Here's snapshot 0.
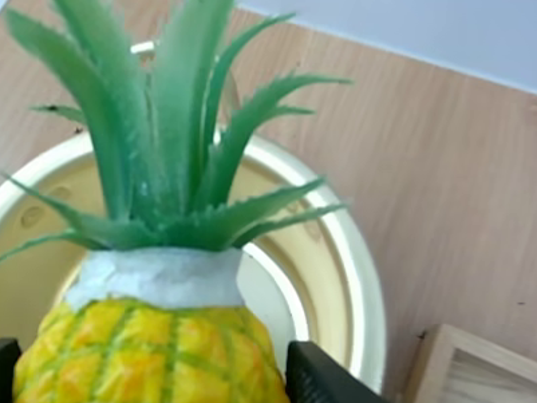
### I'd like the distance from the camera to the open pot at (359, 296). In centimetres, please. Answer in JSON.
{"value_cm": 18.0}

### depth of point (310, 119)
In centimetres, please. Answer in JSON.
{"value_cm": 29.6}

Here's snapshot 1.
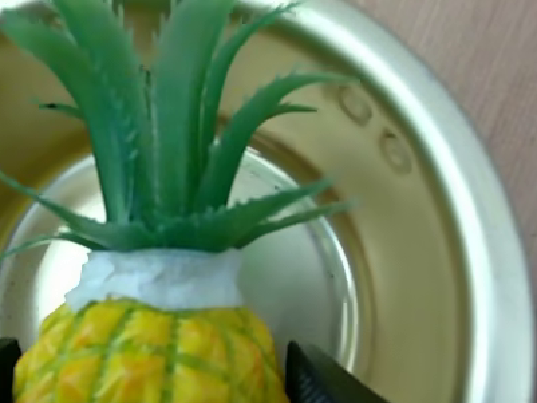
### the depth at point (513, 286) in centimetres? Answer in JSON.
{"value_cm": 10.0}

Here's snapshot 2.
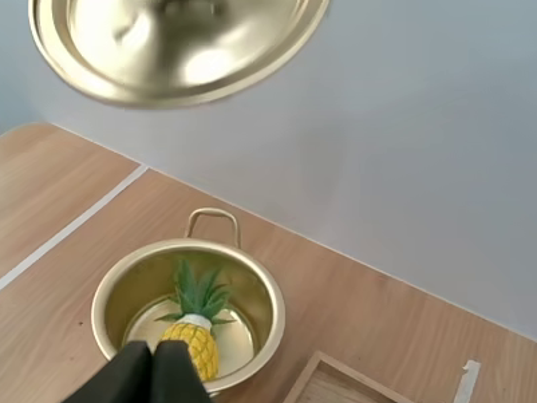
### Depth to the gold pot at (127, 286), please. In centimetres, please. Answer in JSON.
{"value_cm": 47.6}

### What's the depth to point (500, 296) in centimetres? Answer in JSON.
{"value_cm": 52.9}

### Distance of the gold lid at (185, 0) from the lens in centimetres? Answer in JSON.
{"value_cm": 28.3}

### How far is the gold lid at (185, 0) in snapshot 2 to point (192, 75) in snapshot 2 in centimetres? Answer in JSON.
{"value_cm": 4.6}

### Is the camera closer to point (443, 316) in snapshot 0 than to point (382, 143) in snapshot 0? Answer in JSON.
{"value": true}

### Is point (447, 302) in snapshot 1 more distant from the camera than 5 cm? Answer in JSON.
{"value": true}

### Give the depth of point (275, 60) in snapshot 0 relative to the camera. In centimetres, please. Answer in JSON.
{"value_cm": 31.3}

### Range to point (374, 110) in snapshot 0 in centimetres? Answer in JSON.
{"value_cm": 29.7}

